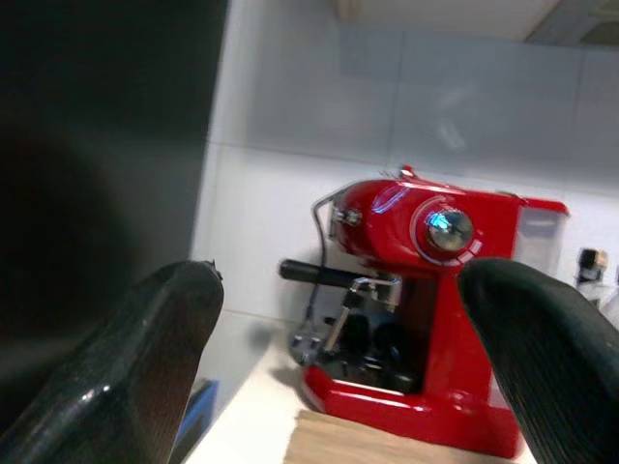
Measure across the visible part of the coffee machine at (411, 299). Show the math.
True span ≈ 27.4 cm
Edges: (384, 429), (436, 181)
Span in the image = sqrt((436 - 384)^2 + (429 - 181)^2) = 253 px
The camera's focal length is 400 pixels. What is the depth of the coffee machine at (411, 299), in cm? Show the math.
Distance from the camera = focal length * true span / span in the image = 400 * 27.4 / 253 = 43.3 cm
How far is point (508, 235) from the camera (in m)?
0.418
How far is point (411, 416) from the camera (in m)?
0.419
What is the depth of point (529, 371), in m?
0.074
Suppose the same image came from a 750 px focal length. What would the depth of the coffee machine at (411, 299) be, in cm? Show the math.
Distance from the camera = focal length * true span / span in the image = 750 * 27.4 / 253 = 81.2 cm
